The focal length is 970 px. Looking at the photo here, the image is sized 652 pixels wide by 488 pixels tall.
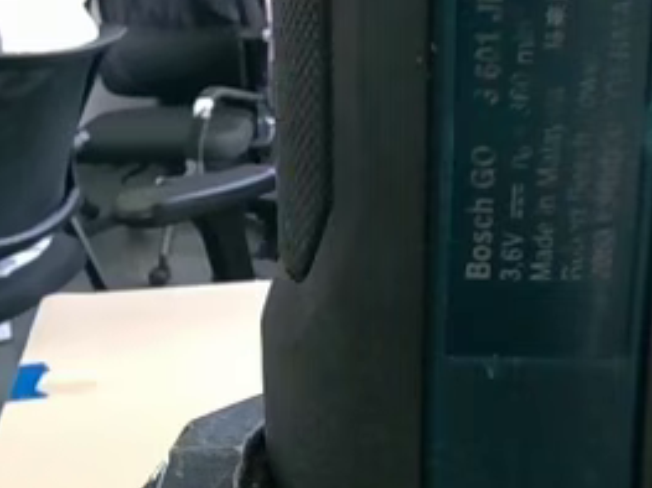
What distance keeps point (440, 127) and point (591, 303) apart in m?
0.01

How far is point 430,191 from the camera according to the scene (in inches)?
2.42

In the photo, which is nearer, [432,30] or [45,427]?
[432,30]

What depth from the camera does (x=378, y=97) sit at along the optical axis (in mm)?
62

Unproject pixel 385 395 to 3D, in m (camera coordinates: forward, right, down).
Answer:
(0.065, 0.004, 0.010)

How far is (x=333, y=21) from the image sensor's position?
0.207 feet

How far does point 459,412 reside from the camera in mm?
64

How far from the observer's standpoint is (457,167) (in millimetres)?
61

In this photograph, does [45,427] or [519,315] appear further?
[45,427]

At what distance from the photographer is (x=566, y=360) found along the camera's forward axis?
6.3 centimetres

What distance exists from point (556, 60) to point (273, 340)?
0.03 meters

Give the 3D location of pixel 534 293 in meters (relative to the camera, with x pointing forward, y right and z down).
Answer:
(0.062, 0.013, 0.003)

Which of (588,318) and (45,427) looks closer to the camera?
(588,318)

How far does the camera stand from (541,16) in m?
0.06

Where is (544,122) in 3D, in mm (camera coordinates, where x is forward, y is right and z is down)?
(60, 14, -7)

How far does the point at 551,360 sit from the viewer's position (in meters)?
0.06

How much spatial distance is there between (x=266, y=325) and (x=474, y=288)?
0.02 m

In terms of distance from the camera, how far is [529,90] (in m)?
0.06
